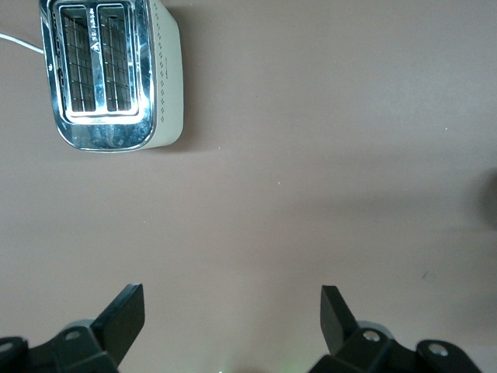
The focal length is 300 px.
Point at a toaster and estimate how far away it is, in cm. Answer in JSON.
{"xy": [112, 52], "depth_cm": 43.8}
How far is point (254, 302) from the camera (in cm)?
66.0
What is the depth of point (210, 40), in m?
0.566
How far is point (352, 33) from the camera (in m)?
0.554
